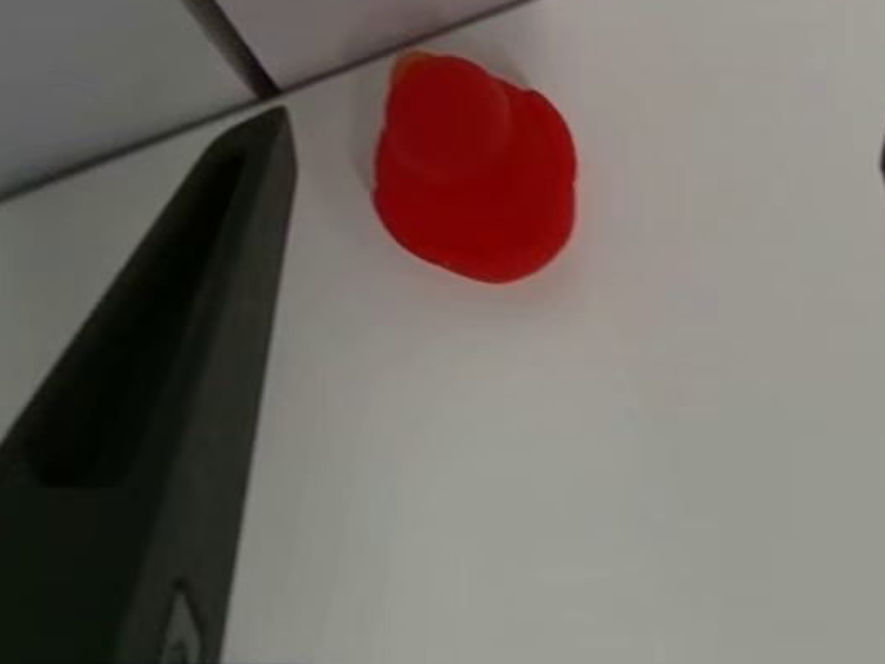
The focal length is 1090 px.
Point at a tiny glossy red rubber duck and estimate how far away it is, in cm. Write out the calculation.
Pixel: (477, 158)
Endpoints: (458, 273), (496, 78)
Apparent span = √((496 - 458)² + (273 - 78)²) = 199 px
True span ≈ 4.5 cm
Depth = focal length · true span / apparent span = 1090 · 4.5 / 199 = 24.6 cm
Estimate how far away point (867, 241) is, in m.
0.262
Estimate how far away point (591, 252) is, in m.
0.263
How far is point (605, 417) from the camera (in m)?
0.253
